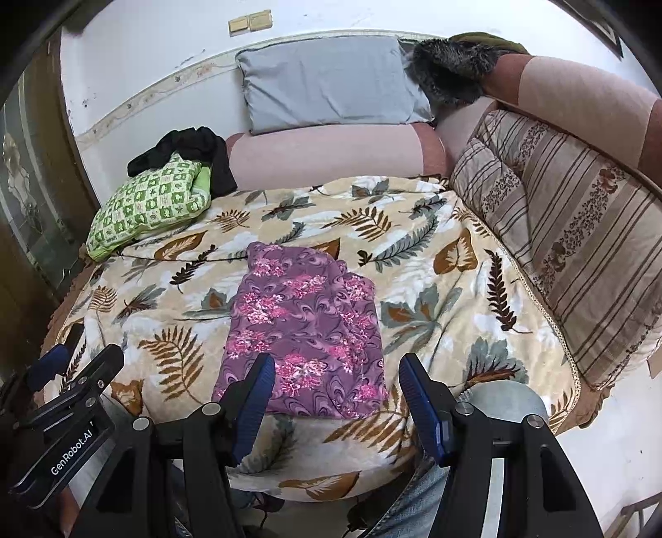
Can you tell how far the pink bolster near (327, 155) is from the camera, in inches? 28.2 in
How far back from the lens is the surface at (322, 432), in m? 0.293 m
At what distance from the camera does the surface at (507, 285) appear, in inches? 16.6 in
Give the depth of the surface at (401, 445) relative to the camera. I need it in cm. 27.6 cm
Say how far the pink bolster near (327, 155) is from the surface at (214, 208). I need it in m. 0.401 m
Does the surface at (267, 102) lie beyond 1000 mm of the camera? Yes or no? no
